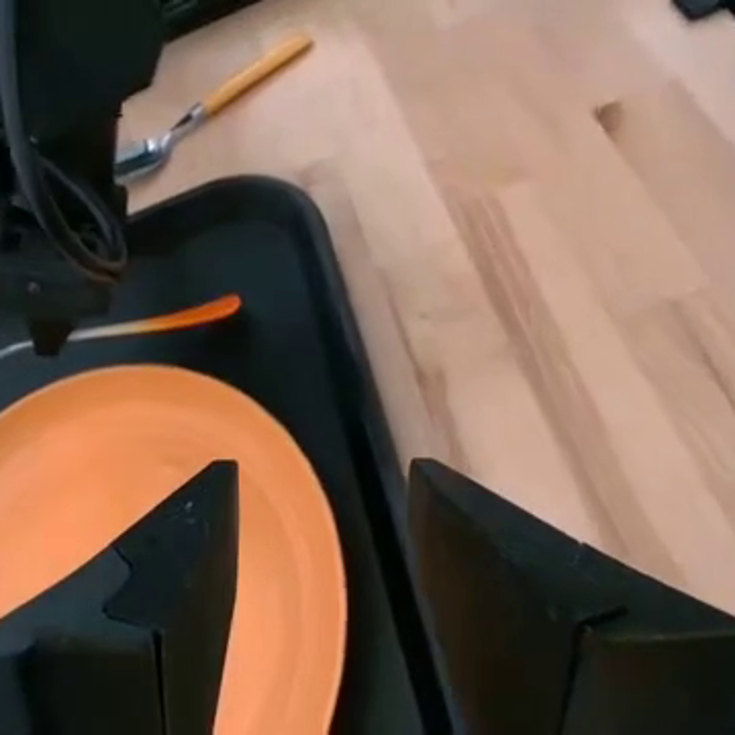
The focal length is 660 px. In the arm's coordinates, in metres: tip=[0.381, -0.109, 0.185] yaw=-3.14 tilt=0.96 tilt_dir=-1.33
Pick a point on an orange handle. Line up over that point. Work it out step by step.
Orange handle: pixel (180, 317)
Going straight down, the gripper lands at: (456, 667)
Error right in the image: about -0.127 m
Error up in the image: about 0.192 m
Image right, in the arm's axes = (cos(yaw), sin(yaw)) = (cos(-3.14), sin(-3.14)) = (-1.000, -0.002)
Image up, in the arm's axes = (-sin(yaw), cos(yaw)) = (0.002, -1.000)
Move = error right * image right + error up * image up = -0.127 * (-1.000, -0.002) + 0.192 * (0.002, -1.000) = (0.127, -0.192) m
Target = tip + move = (0.381, -0.109) + (0.127, -0.192) = (0.508, -0.301) m
Length of the move = sqrt(0.127^2 + (-0.192)^2) = 0.230 m
Lined up before the move (within 0.02 m)? 0.230 >= 0.02, so no
